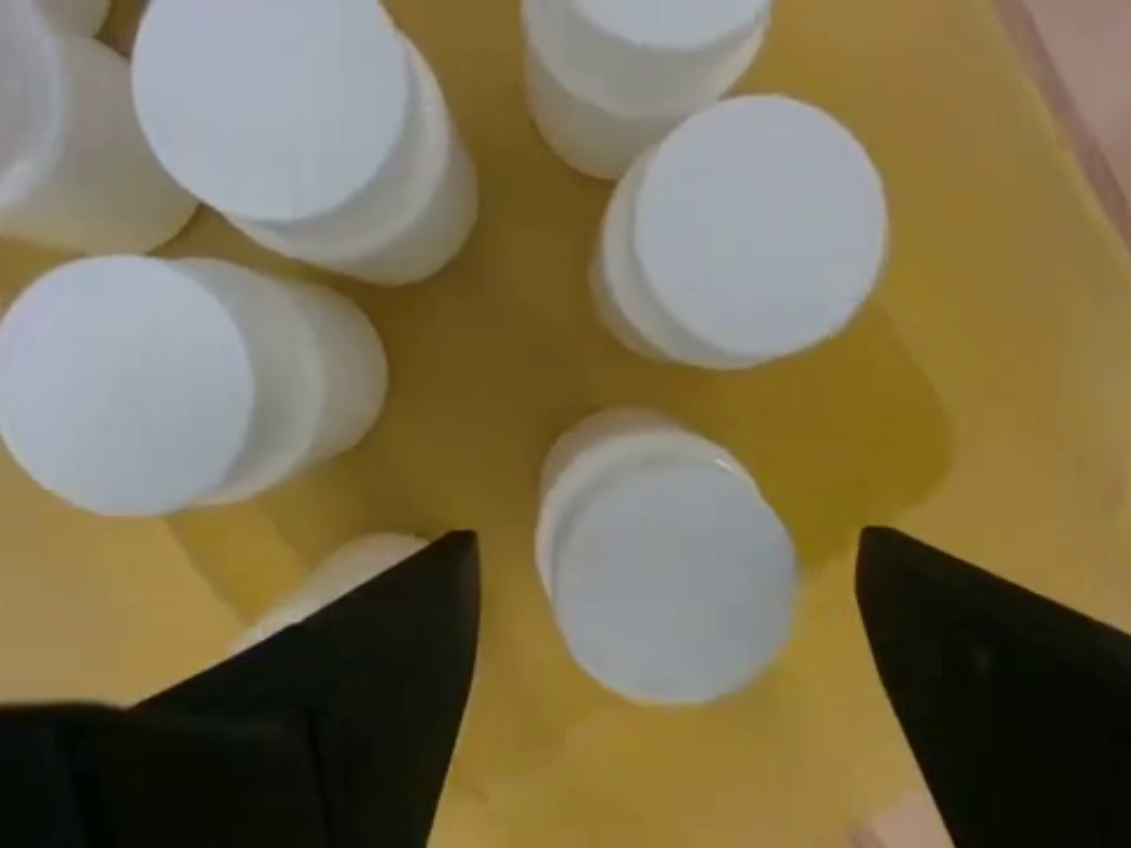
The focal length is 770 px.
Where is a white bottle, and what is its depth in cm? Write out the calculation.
Location: (187, 375)
Opposite edges: (187, 260), (187, 505)
Span in the image = 505 − 260 = 245 px
True span ≈ 3.3 cm
Depth = focal length × true span / span in the image = 770 × 3.3 / 245 = 10.4 cm
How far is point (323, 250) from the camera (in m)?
0.117
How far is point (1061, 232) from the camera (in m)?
0.180
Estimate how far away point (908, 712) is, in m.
0.092
